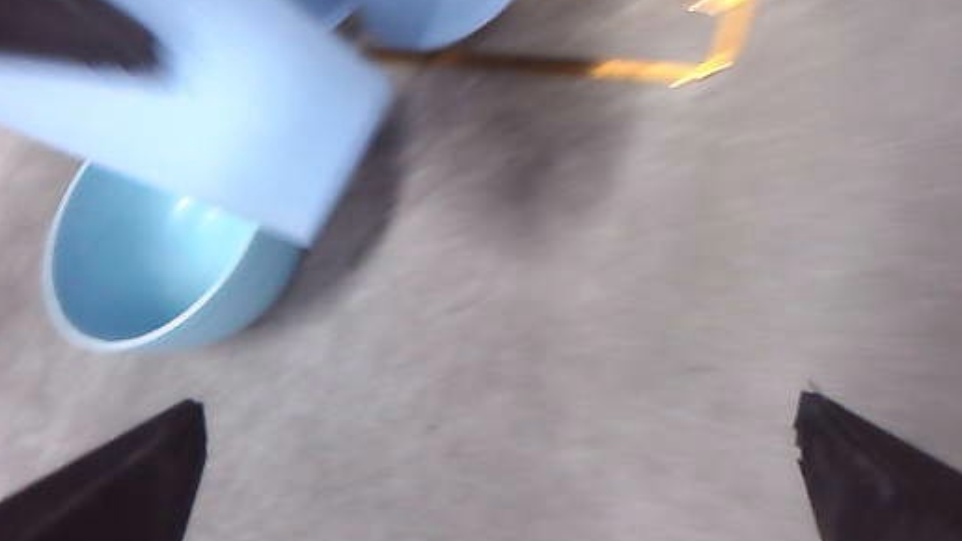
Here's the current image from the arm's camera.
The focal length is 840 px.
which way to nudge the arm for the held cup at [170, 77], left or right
The held cup at [170, 77] is positioned to the gripper's left.
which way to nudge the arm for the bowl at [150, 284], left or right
The bowl at [150, 284] is positioned to the gripper's left.
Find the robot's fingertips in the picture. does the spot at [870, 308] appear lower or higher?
The spot at [870, 308] is higher in the picture.
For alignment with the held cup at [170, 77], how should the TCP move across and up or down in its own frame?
In gripper coordinates, pointing the fingers straight at the held cup at [170, 77] calls for a shift of 2.6 in to the left and 1.5 in up.
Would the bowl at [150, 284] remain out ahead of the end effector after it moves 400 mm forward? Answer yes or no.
No.
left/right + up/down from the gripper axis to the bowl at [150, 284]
The alignment correction needed for the bowl at [150, 284] in the end effector's frame is 6.3 in to the left and 3.7 in down.
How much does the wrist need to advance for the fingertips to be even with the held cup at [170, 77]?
Depth-wise, along the approach, the held cup at [170, 77] lies in front of the fingers by 2.5 in.
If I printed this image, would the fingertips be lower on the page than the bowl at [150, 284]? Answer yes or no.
Yes.
